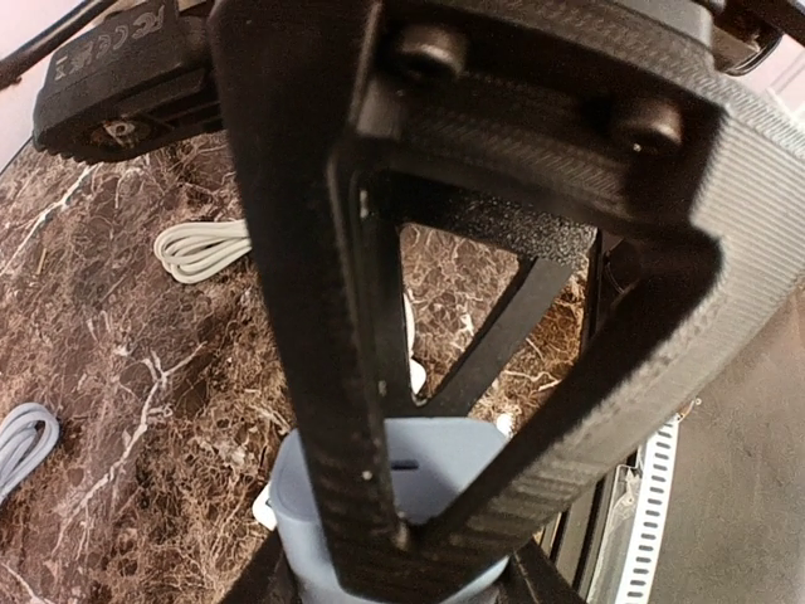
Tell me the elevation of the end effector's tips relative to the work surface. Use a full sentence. To bring its tips level with the work surface, the hand must descend 22.3 centimetres.
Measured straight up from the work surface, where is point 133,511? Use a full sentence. Measured up from the work surface, point 133,511 is at 0.0 centimetres.
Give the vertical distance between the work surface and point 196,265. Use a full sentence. Point 196,265 is 1.8 centimetres above the work surface.
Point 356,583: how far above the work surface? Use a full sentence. Point 356,583 is 25.8 centimetres above the work surface.
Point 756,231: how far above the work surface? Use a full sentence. Relative to the work surface, the height of point 756,231 is 30.9 centimetres.
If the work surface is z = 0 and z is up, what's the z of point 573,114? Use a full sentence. Measured up from the work surface, point 573,114 is at 30.6 centimetres.
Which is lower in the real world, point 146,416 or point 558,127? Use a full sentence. The one that's lower is point 146,416.
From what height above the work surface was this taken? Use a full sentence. The camera is 32.9 centimetres above the work surface.
